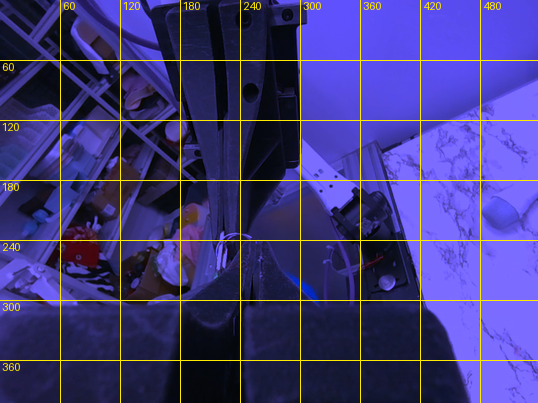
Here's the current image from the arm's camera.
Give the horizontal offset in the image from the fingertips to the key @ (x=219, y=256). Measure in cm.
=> 1.8 centimeters left
